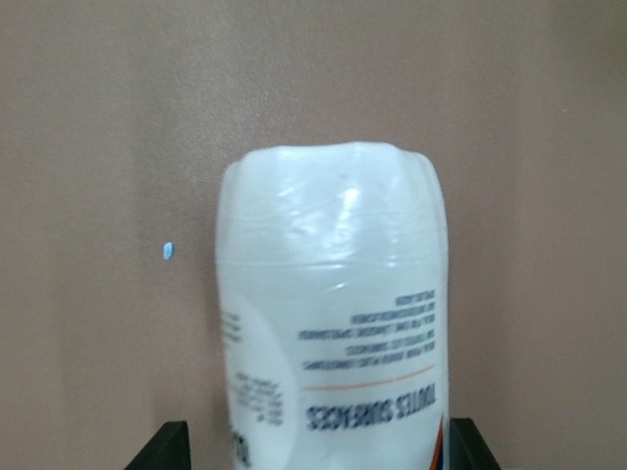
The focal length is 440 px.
(1) Estimate the left/right move needed to align the gripper with the can seen at (329, 333). I need it in cm.
Solution: right 0.5 cm
